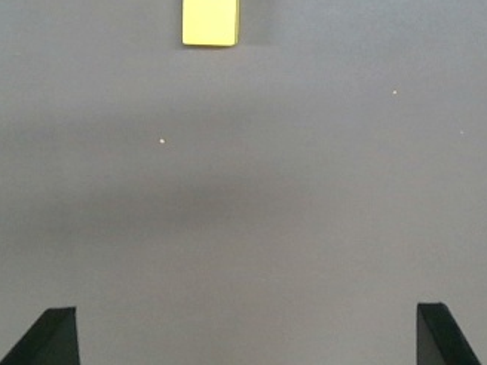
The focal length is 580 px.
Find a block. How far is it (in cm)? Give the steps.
Pixel: (210, 20)
Opposite edges: (181, 18), (239, 18)
Apparent span = 239 - 181 = 58 px
Physical span ≈ 5.5 cm
Distance = focal length * physical span / apparent span = 580 * 5.5 / 58 = 55.0 cm
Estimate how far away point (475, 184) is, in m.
0.603
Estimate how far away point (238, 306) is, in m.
0.621
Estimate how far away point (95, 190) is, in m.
0.605
